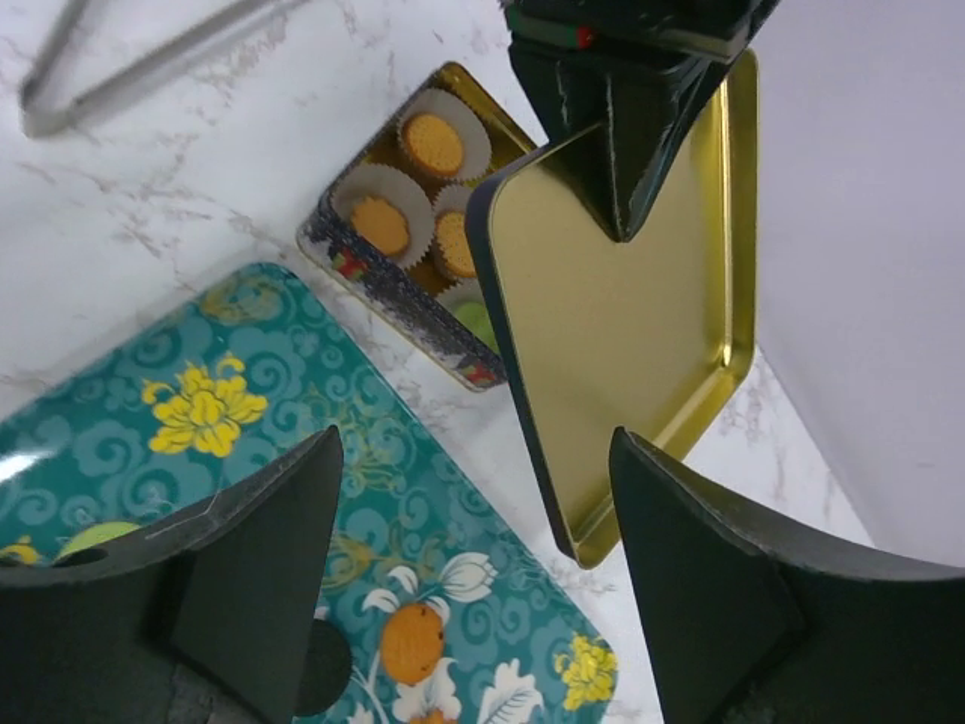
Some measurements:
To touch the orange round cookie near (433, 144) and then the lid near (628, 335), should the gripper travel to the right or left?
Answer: Right
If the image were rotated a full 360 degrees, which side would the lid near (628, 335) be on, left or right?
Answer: Right
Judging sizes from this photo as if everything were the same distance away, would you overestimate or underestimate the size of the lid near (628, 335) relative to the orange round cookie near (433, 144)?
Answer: Overestimate
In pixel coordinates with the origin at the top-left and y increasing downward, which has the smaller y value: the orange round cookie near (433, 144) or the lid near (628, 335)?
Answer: The orange round cookie
